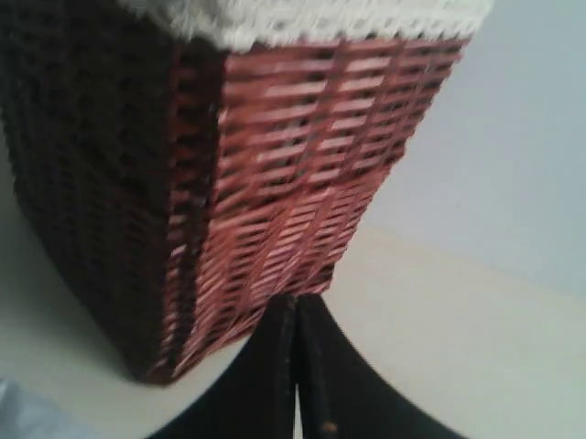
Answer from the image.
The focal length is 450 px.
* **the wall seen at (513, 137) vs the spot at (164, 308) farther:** wall seen at (513, 137)
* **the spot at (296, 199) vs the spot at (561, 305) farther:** spot at (561, 305)
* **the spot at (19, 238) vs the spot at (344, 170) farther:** spot at (19, 238)
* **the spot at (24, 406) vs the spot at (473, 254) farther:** spot at (473, 254)
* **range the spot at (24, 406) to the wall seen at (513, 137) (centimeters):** 51.1
